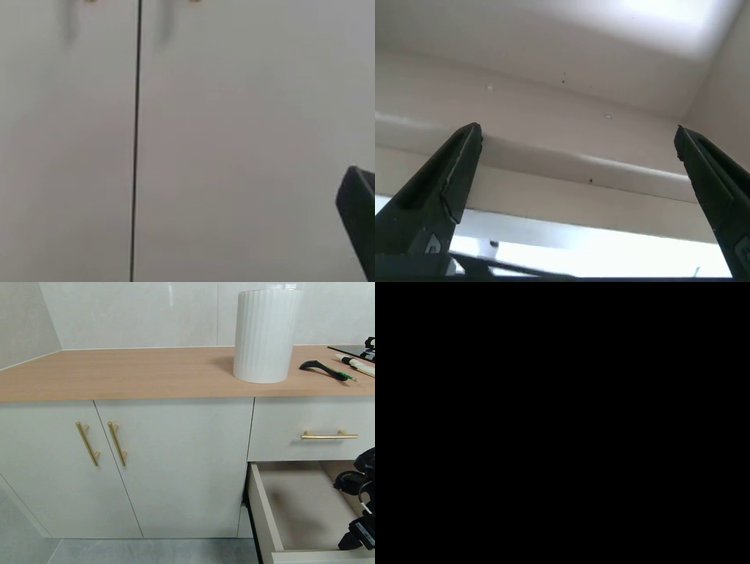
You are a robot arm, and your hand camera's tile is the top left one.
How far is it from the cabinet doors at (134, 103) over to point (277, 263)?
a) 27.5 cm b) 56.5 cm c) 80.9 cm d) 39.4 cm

a

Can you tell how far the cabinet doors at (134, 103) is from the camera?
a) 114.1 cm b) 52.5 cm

b

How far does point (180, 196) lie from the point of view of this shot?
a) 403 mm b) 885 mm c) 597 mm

c

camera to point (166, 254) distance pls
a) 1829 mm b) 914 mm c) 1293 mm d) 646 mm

d

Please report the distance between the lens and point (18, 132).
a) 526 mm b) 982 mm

a

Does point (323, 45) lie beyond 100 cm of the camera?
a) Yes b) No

b

